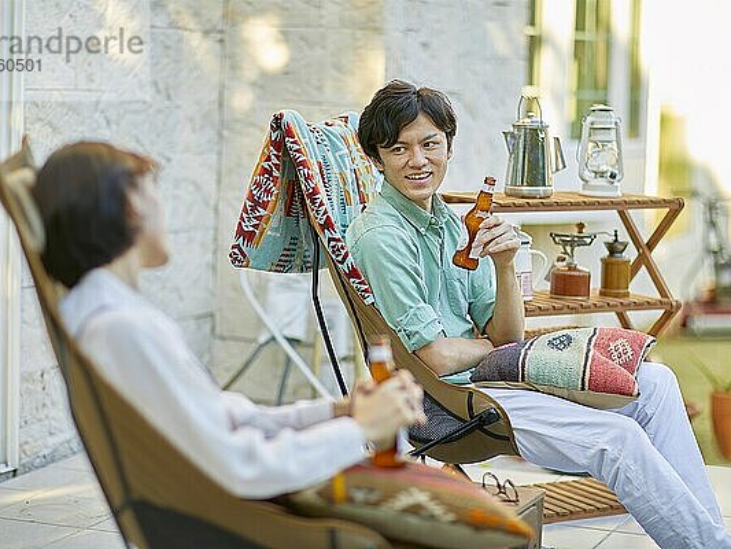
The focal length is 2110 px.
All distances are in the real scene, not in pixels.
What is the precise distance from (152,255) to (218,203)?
4.81 meters

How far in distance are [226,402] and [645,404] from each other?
1.81m

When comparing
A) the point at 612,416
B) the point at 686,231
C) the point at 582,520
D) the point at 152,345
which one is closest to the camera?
the point at 152,345

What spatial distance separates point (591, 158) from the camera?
651 centimetres

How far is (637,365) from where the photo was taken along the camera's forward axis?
16.4ft

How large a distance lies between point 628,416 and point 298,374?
3.03m

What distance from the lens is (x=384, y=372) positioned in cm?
333

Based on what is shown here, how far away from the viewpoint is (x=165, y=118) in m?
7.55

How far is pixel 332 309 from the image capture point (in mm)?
7786

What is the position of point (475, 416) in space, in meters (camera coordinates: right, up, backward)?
(0.25, -0.32, -4.78)

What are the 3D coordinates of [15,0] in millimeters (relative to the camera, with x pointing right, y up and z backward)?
(-1051, 822, -6324)

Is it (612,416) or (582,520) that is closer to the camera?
(612,416)

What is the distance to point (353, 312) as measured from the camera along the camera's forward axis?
501 cm

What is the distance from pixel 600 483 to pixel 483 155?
7.88ft

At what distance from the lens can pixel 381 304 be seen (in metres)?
4.91

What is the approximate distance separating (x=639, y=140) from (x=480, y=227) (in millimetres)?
6606

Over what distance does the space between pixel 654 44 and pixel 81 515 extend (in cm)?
617

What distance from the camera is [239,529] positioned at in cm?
313

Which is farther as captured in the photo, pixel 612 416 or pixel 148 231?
pixel 612 416

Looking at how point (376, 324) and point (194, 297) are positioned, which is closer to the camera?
point (376, 324)

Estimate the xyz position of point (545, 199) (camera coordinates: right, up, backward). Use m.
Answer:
(0.52, 0.22, -6.09)

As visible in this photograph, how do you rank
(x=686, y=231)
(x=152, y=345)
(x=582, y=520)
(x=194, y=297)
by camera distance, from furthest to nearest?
(x=686, y=231) → (x=194, y=297) → (x=582, y=520) → (x=152, y=345)

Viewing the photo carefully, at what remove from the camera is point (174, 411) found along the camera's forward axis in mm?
2959
